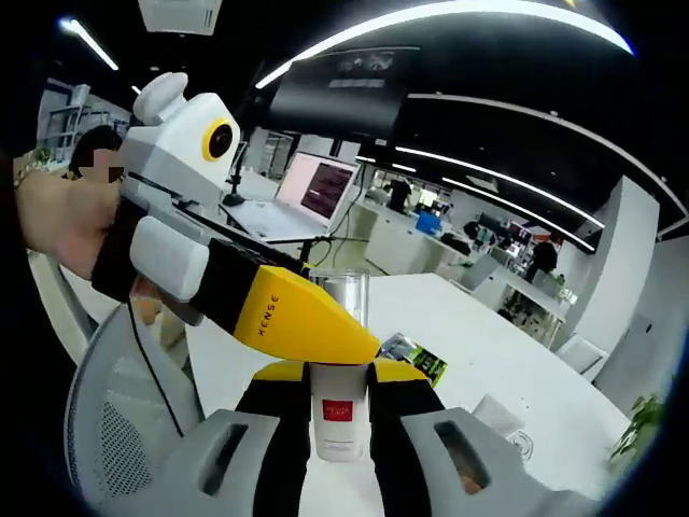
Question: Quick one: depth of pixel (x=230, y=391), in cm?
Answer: 27.3

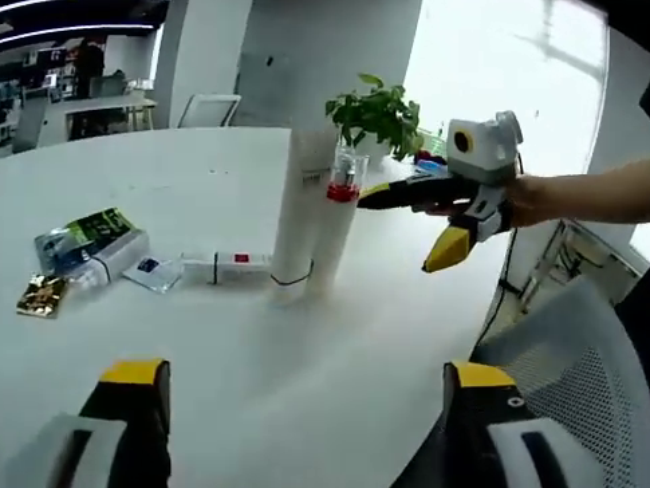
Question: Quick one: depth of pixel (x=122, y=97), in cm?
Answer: 217.0

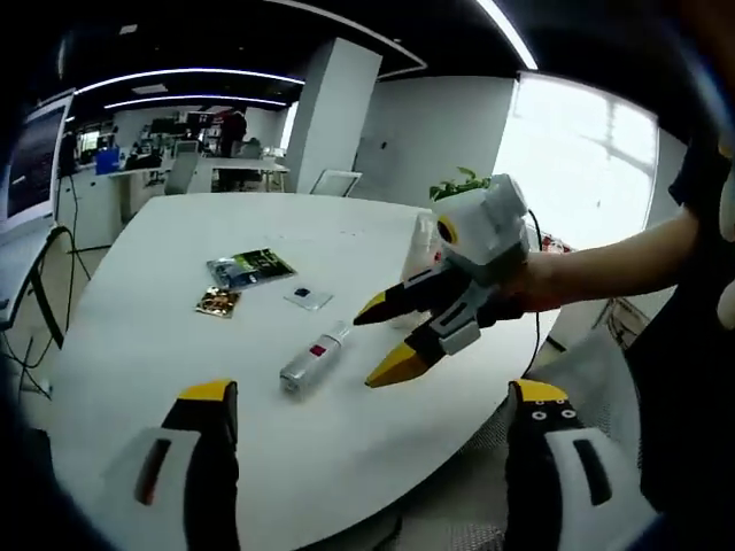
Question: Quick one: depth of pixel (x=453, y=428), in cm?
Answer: 23.2

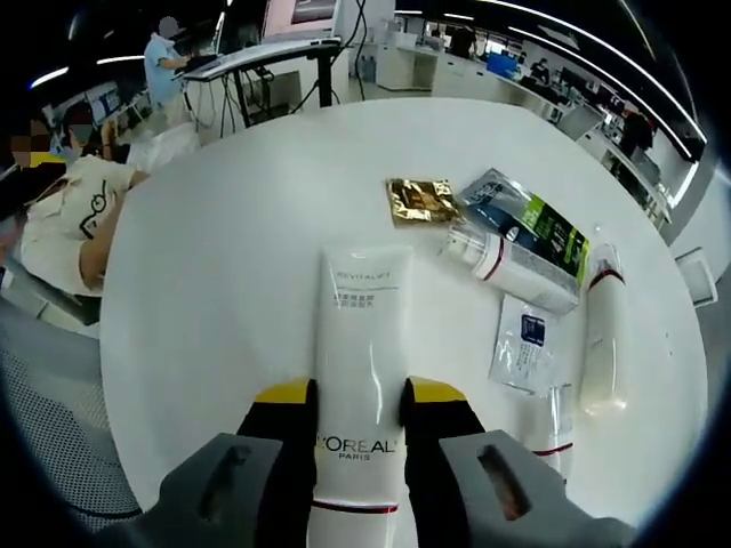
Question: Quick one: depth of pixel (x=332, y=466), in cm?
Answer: 9.1

